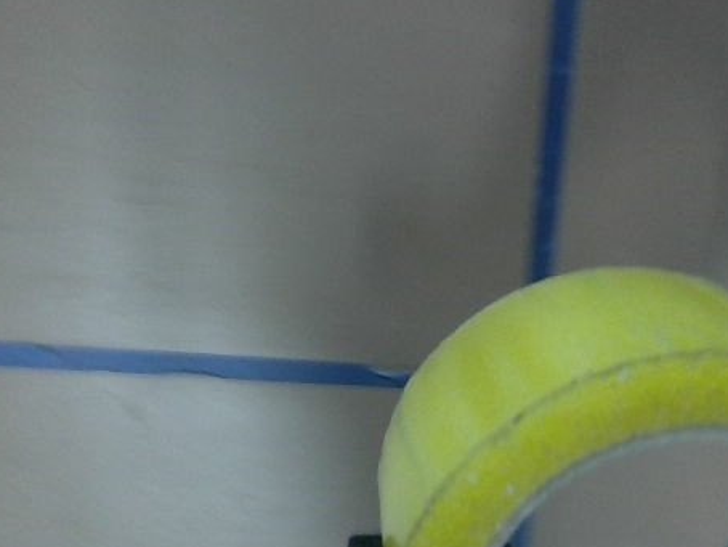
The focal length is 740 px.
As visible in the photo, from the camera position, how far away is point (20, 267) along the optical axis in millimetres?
264

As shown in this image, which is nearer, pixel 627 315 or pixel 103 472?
pixel 627 315

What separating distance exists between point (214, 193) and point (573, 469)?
17.1cm

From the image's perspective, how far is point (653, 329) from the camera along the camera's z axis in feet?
0.436

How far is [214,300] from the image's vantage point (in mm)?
272

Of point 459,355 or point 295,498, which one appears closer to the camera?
point 459,355

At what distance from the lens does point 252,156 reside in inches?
10.21

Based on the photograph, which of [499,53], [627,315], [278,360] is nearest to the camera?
[627,315]

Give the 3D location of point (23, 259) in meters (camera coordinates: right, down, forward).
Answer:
(-0.120, -0.005, 0.264)

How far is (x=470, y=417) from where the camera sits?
135mm

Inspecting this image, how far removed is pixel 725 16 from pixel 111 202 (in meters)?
0.220

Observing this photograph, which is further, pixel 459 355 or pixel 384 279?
pixel 384 279

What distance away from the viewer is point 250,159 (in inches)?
10.22

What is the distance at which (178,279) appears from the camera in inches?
10.58

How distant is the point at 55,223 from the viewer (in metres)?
0.261

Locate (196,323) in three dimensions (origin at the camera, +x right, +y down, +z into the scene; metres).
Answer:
(-0.062, 0.018, 0.273)

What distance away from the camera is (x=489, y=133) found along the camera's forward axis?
0.263 metres

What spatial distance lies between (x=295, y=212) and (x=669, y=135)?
5.33 inches

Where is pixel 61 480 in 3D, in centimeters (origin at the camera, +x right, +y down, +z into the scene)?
(-11.8, 8.0, 28.6)

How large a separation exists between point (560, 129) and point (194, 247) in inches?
5.34

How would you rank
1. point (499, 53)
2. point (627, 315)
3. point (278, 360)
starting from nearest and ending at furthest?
point (627, 315) < point (499, 53) < point (278, 360)

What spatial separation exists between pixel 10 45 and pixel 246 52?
0.248ft

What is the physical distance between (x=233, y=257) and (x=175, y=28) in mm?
78
